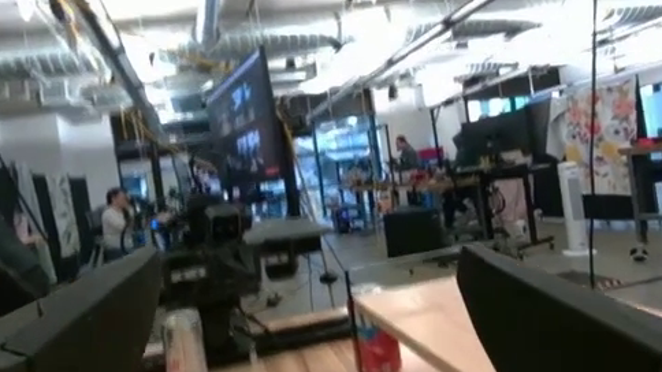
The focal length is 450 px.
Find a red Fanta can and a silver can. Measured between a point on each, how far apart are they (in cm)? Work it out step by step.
Red Fanta can: pixel (378, 345), depth ~ 61.7 cm
Silver can: pixel (183, 327), depth ~ 56.3 cm
Difference in the image plane ~ 26.2 cm
Depth difference = 61.7 - 56.3 = 5.4 cm
Straight-line distance = sqrt(difference in the image plane**2 + depth difference**2) = sqrt(26.2**2 + 5.4**2) = 26.8 cm
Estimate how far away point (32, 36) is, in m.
4.082
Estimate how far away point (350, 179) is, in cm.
486.1
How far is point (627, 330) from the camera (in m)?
0.065
